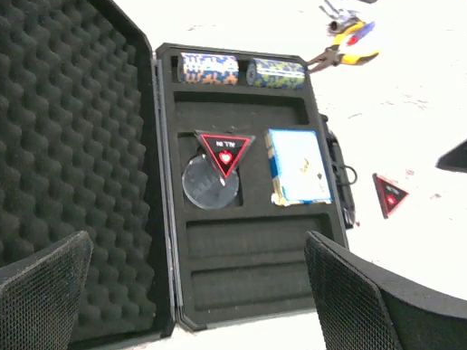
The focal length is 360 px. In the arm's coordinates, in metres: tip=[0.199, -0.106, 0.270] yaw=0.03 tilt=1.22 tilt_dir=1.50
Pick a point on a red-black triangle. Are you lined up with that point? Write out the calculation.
Red-black triangle: at (226, 149)
Where the gripper would land if lowered vertically: (147, 283)
Offset right in the image ≈ 0.079 m
Offset up in the image ≈ 0.149 m
Image right, in the arm's axes = (cos(yaw), sin(yaw)) = (cos(0.03), sin(0.03)) = (1.000, 0.030)
Image up, in the arm's axes = (-sin(yaw), cos(yaw)) = (-0.030, 1.000)
Move = offset right × image right + offset up × image up = 0.079 × (1.000, 0.030) + 0.149 × (-0.030, 1.000) = (0.075, 0.151) m
Goal = tip + move = (0.199, -0.106) + (0.075, 0.151) = (0.274, 0.045) m
Length of the move = √(0.075² + 0.151²) = 0.169 m
Lined up (within 0.02 m)? 0.169 ≥ 0.02, so no
